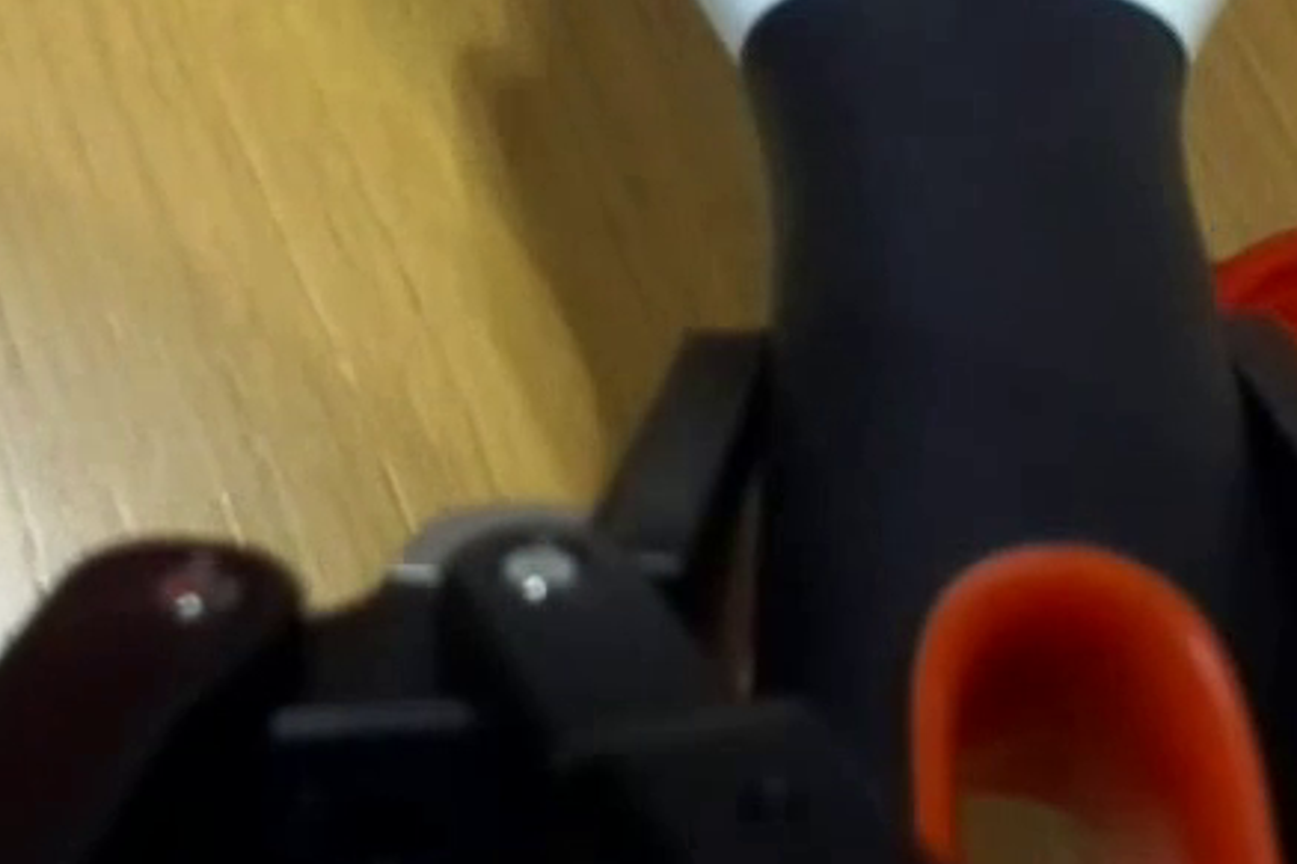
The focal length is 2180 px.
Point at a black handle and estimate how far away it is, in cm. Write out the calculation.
Position in the image: (1001, 366)
Endpoints: (773, 397), (1236, 387)
Size in pixels = sqrt((1236 - 773)^2 + (397 - 387)^2) = 463 px
True size ≈ 3.2 cm
Depth = focal length * true size / size in pixels = 2180 * 3.2 / 463 = 15.1 cm
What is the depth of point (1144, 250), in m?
0.15
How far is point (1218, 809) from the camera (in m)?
0.13
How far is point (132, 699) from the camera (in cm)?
11.1
